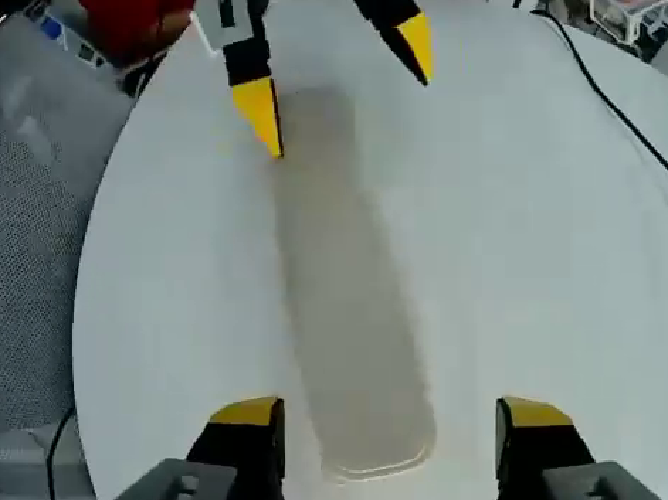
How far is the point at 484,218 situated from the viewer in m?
0.181

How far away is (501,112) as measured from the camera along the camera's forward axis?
0.216 metres

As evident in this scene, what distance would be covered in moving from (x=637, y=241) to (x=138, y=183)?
44.9 cm

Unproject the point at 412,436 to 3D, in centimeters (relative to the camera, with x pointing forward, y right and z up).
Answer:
(13.9, 4.0, -10.4)

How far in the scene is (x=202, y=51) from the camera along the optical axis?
0.301 metres

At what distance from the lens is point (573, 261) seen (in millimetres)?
163

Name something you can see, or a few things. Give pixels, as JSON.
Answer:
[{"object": "grey chair", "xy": [2, 265]}]

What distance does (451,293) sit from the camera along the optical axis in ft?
0.544

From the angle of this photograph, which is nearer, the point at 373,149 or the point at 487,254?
the point at 487,254

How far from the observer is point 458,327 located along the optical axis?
0.519 feet

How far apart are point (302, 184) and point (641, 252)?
0.291 meters

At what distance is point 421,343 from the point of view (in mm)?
158

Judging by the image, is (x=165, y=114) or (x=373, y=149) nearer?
(x=373, y=149)

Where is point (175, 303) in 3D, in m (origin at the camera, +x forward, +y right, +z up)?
(0.182, -0.110, -0.034)

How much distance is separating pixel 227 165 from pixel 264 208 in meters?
0.056

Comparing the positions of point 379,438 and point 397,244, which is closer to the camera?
point 379,438

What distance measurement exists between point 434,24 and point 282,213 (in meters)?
0.310

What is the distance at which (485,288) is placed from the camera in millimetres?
165
